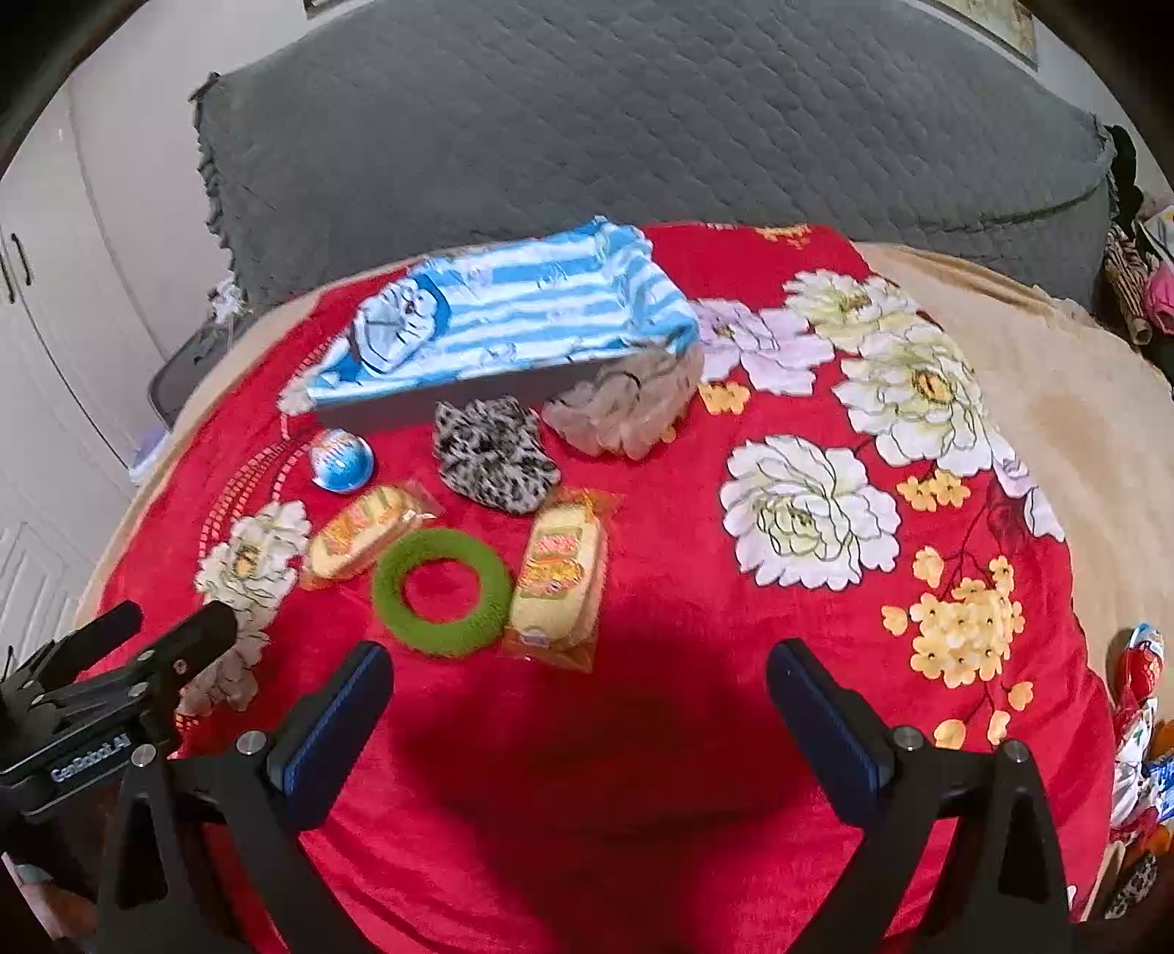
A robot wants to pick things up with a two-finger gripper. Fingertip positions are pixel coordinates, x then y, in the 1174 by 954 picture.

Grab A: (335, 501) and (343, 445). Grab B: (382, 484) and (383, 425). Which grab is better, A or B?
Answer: A

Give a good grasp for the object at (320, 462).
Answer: [[313, 486], [375, 454]]

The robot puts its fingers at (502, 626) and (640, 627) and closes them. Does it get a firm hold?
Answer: No

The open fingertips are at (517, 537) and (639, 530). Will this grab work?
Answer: Yes

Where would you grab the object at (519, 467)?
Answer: [[508, 537], [644, 538]]

